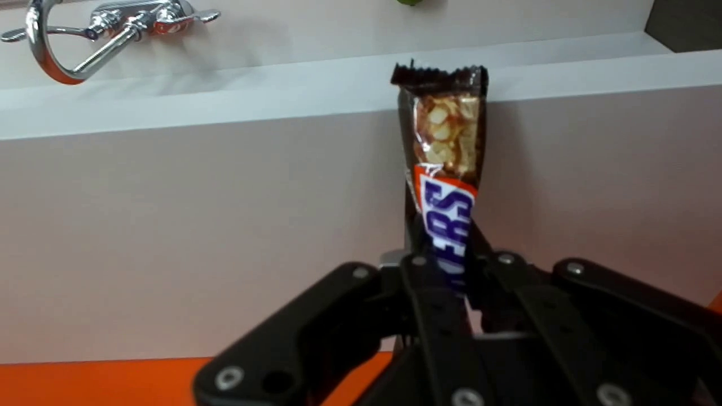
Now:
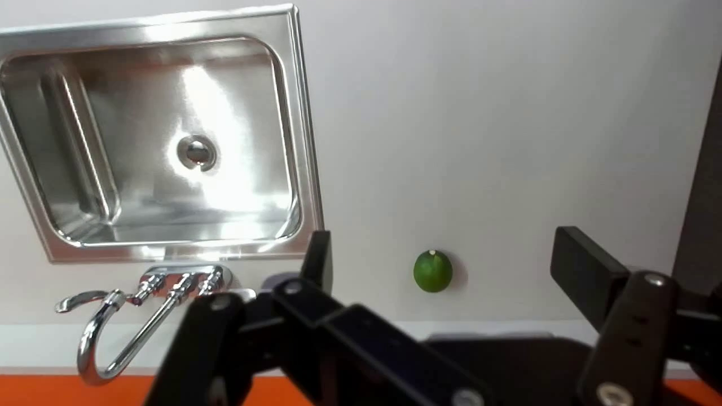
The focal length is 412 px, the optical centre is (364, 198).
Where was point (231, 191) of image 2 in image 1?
out of view
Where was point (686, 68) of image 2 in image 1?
out of view
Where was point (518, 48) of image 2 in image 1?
out of view
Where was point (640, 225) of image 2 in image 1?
out of view
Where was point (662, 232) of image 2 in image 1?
out of view
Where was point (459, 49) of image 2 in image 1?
out of view
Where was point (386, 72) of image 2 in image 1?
out of view
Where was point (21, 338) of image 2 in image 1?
out of view
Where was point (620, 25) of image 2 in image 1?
out of view
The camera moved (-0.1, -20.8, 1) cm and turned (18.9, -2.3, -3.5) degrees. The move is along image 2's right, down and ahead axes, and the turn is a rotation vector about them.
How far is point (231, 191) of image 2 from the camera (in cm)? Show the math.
Match in image 1: out of view, so can't triangulate
Estimated depth ≈ 74.4 cm
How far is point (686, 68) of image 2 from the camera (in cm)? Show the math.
Match in image 1: out of view, so can't triangulate
Estimated depth ≈ 51.6 cm
